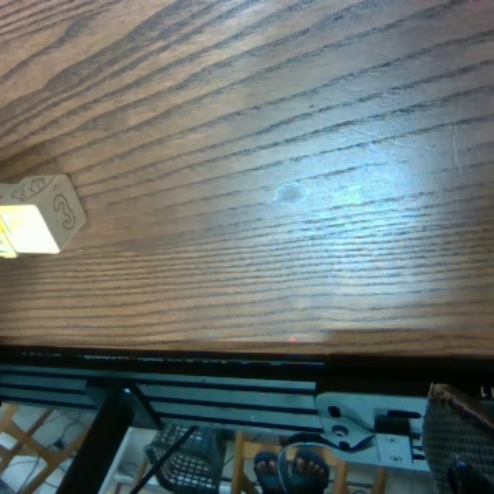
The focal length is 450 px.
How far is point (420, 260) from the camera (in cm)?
19.8
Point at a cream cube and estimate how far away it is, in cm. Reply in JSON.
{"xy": [40, 213], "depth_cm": 21.4}
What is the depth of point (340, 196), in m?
0.191
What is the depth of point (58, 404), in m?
0.373
